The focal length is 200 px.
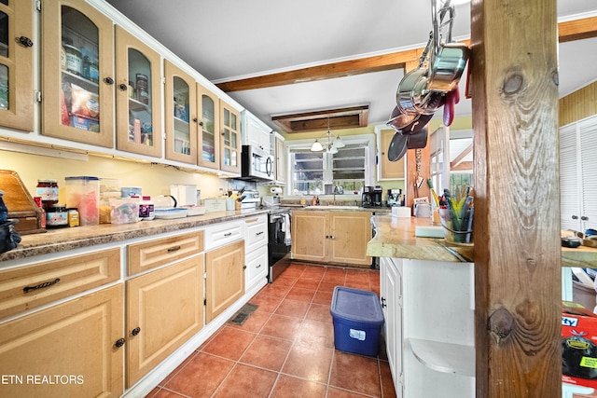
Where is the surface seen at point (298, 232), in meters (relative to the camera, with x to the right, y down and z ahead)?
(-0.01, 0.55, 3.35)

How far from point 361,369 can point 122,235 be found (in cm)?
159

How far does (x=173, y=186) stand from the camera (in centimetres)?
195

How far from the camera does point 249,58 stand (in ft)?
6.81

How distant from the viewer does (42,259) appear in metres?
0.77

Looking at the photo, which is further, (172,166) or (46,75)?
(172,166)

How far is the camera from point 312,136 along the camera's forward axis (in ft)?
13.6

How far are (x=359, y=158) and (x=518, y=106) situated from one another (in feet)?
11.6

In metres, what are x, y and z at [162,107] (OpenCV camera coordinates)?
(-1.11, -0.74, 1.67)

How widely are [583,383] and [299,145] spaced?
13.1ft

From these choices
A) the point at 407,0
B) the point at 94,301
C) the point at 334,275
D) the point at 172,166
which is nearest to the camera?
the point at 94,301

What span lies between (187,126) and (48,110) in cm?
95

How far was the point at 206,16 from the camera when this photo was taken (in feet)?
5.16

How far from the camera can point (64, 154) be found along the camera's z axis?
1.30 meters

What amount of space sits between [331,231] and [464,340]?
2.40 m

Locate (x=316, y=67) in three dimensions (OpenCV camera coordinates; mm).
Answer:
(192, -1389, 2164)

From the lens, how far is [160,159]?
1.66 m

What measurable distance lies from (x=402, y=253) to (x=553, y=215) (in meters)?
0.39

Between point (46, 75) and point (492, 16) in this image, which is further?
point (46, 75)

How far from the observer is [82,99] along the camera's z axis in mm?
1192

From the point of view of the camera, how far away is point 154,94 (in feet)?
5.25

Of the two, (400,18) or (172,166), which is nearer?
(400,18)

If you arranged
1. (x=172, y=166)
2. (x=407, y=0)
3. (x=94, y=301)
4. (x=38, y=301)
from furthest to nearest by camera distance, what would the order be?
(x=172, y=166) > (x=407, y=0) > (x=94, y=301) > (x=38, y=301)
